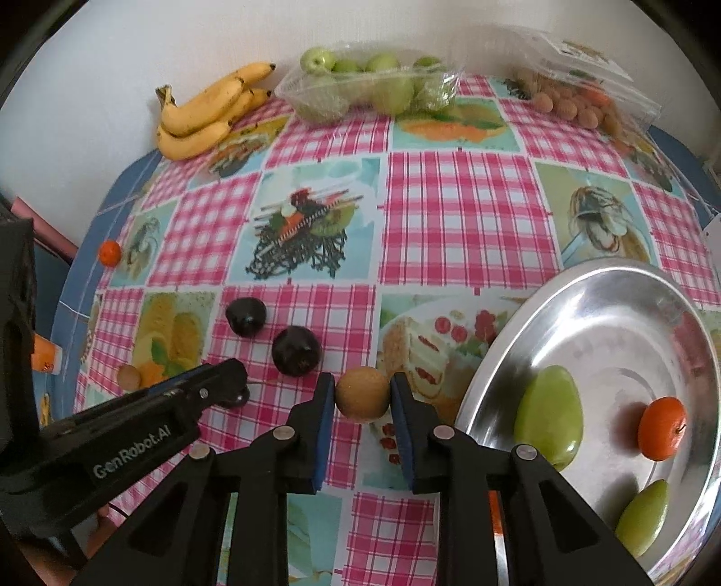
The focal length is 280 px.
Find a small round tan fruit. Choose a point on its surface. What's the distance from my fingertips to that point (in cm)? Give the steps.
Where the fingertips would meet: at (361, 385), depth ≈ 12.9 cm
Small round tan fruit: at (361, 389), depth ≈ 10.9 cm
Ahead = object depth − fingertip depth = 10.9 − 12.9 = -2.0 cm
Right of the fingertips ≈ 0.0 cm
Down from the fingertips ≈ -0.4 cm
Total distance = √(ahead² + right² + down²) = √((-2.0)² + 0.0² + (-0.4)²) = 2.0 cm
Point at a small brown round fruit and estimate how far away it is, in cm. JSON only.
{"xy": [129, 375], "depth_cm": 17.7}
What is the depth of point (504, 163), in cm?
17.8
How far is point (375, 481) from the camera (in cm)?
13.0
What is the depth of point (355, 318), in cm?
16.5
